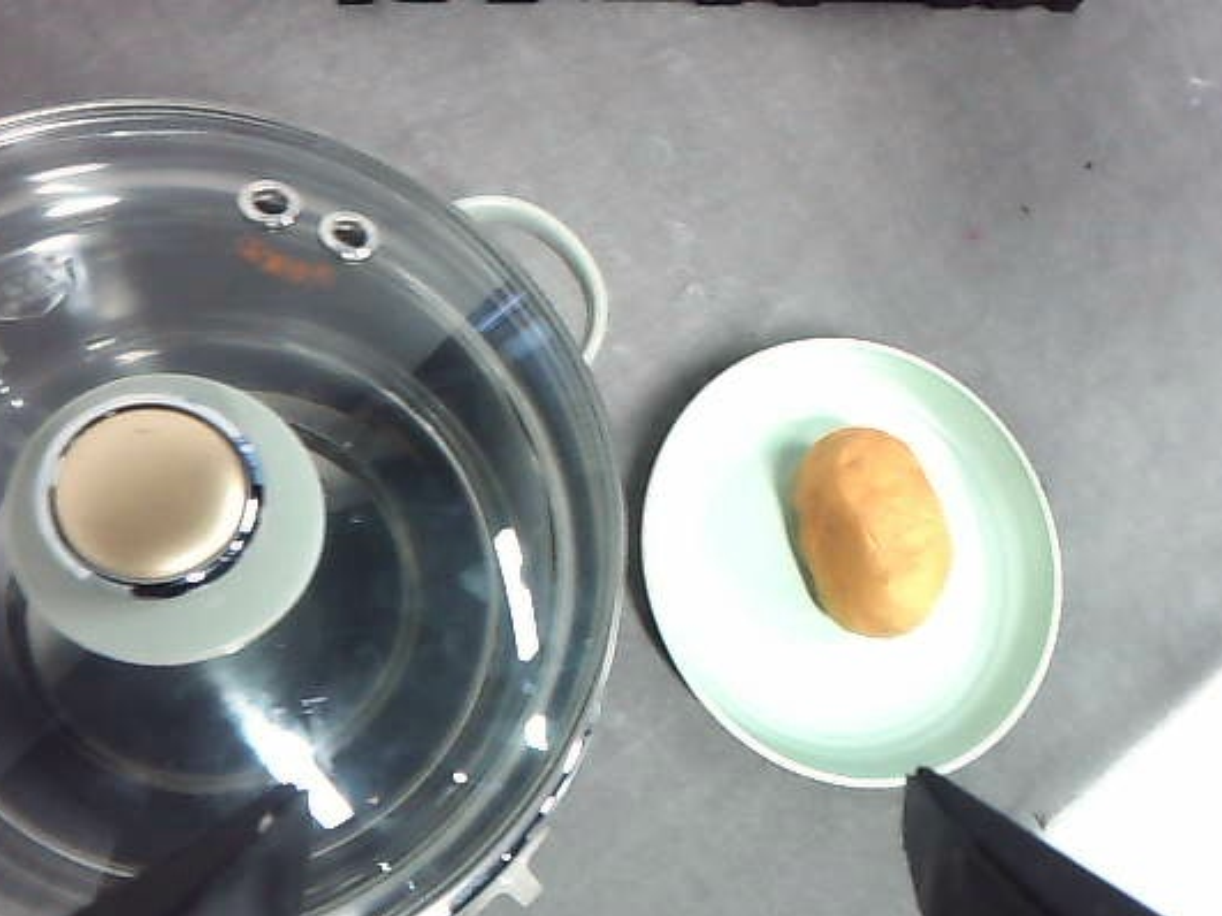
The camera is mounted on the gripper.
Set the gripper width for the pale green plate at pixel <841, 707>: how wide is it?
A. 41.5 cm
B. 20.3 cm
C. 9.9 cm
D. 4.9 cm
B.
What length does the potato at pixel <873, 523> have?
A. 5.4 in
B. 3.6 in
B.
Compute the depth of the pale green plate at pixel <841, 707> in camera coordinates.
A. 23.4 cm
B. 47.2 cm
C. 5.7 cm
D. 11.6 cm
B.
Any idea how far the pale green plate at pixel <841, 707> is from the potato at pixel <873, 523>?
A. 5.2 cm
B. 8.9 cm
B.
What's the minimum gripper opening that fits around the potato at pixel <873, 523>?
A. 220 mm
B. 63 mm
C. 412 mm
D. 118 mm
B.
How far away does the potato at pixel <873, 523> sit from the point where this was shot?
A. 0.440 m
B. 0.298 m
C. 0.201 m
A.
